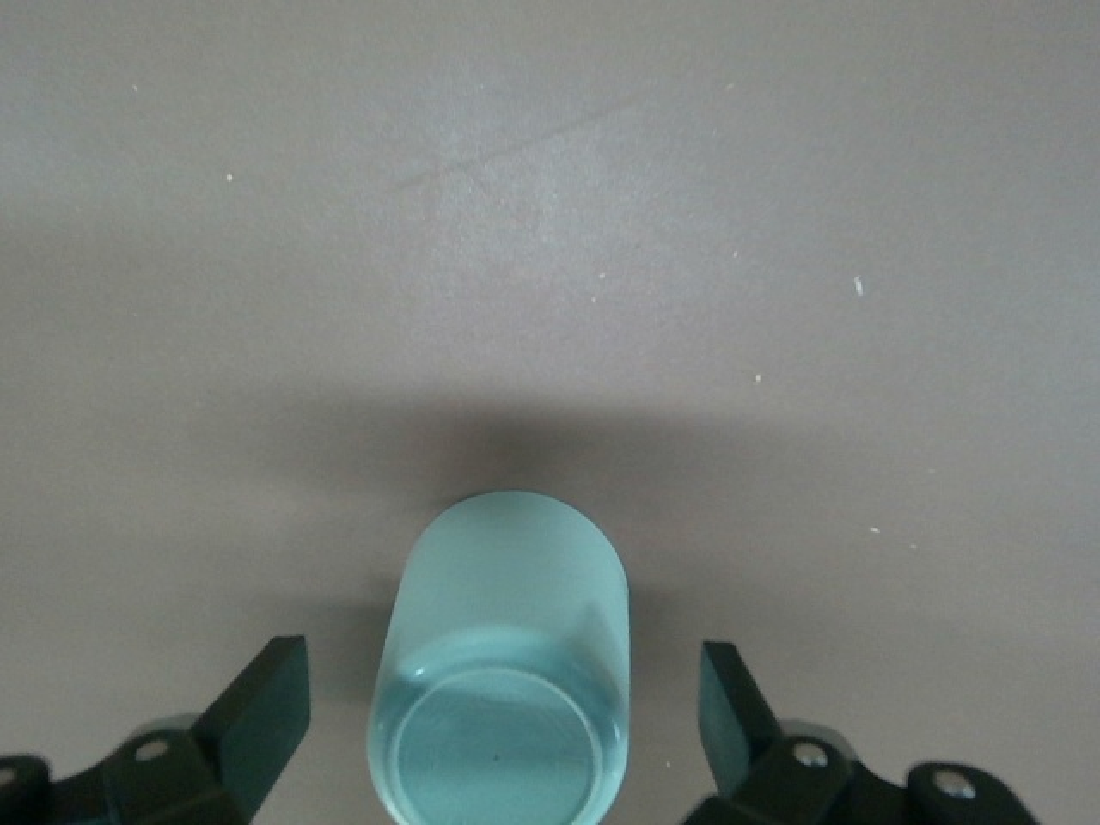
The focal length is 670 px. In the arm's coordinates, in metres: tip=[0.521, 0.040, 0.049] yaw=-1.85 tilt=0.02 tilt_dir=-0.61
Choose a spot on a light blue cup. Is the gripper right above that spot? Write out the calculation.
Light blue cup: pixel (502, 695)
Where the gripper would land: (510, 657)
Gap right in the image: about 0.001 m
Gap up in the image: about 0.005 m, after correcting for the viewing angle (in raw pixels, the point is below the landing spot)
Image right, in the arm's axes = (cos(yaw), sin(yaw)) = (cos(-1.85), sin(-1.85)) = (-0.276, -0.961)
Image up, in the arm's axes = (-sin(yaw), cos(yaw)) = (0.961, -0.276)
Move = gap right * image right + gap up * image up = 0.001 * (-0.276, -0.961) + 0.005 * (0.961, -0.276) = (0.005, -0.002) m
Goal = tip + move = (0.521, 0.040) + (0.005, -0.002) = (0.526, 0.038) m
Length of the move = sqrt(0.005^2 + (-0.002)^2) = 0.005 m
Lined up (within 0.02 m)? 0.005 < 0.02, so yes
